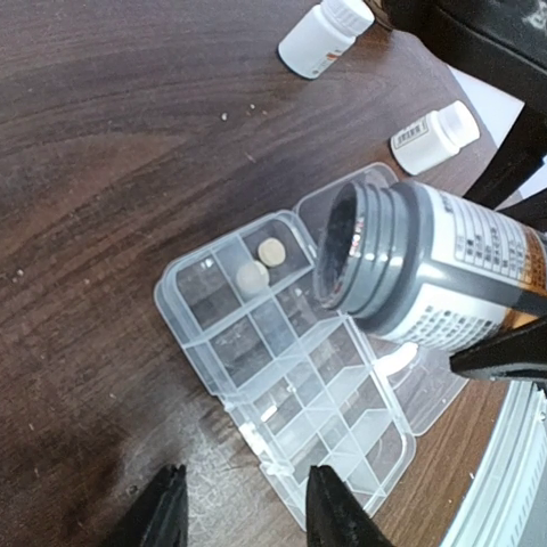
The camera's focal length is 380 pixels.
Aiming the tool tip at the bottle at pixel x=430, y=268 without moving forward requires 4.8 centimeters right and 5.2 centimeters up.
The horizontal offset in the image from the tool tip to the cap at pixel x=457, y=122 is 13.5 centimeters right.
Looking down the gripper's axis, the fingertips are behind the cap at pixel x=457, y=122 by 17.0 centimeters.
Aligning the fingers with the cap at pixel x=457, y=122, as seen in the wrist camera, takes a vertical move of 9.8 centimeters up.
